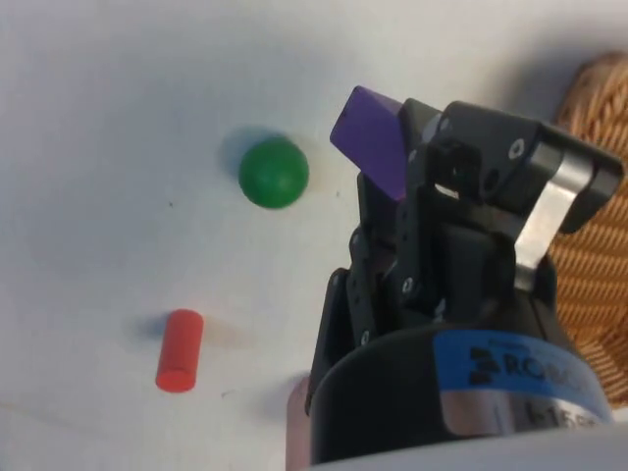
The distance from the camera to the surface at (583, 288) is 0.454 meters.
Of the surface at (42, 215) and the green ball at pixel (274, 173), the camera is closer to the green ball at pixel (274, 173).
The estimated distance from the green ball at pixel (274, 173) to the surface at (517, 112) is 0.156 meters.
